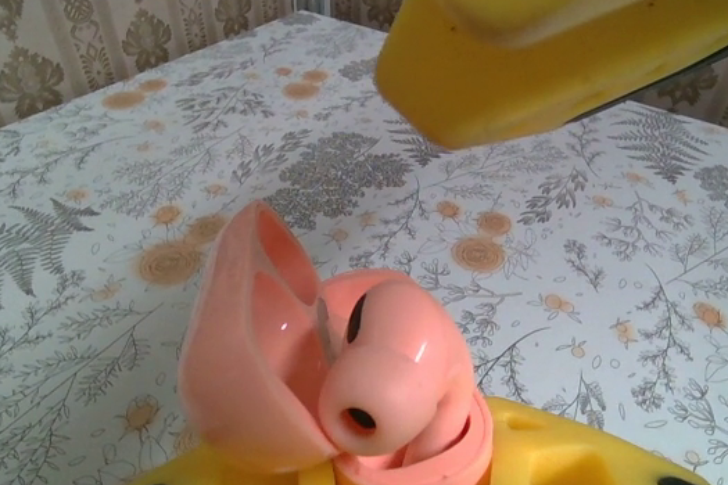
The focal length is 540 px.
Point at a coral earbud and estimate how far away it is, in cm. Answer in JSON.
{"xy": [397, 388], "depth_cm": 5.8}
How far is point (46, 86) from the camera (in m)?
0.54
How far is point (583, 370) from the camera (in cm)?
32.6
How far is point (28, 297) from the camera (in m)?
0.34
